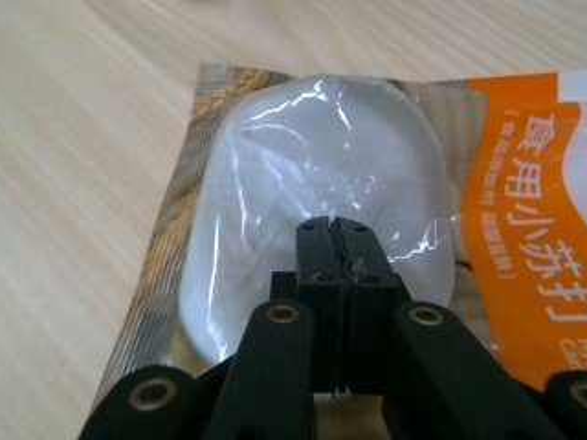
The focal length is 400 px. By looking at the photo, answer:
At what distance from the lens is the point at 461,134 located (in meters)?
0.155

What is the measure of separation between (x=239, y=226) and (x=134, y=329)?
49 mm

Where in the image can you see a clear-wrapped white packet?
(316, 200)

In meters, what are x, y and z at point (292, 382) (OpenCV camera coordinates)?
(0.000, 0.022, 0.055)

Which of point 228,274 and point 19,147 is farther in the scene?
point 19,147

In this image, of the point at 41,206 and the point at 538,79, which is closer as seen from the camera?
the point at 41,206

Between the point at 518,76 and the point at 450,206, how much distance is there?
7.8 cm

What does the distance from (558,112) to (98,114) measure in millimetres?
181

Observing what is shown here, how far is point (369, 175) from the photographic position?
0.127 meters

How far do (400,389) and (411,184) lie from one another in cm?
7.4

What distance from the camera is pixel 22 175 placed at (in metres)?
0.142

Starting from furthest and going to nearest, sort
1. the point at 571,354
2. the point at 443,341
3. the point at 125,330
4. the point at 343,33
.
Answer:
the point at 343,33
the point at 125,330
the point at 571,354
the point at 443,341

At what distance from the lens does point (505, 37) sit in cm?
17.6

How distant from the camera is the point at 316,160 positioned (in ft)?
0.420

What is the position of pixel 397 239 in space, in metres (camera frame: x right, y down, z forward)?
(0.031, 0.006, 0.120)

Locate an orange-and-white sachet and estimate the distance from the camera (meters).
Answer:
(580, 211), 0.142 meters

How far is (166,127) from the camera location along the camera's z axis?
15.1 cm

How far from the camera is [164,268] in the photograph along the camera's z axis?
133mm

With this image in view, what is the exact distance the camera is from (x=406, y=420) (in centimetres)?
6.6
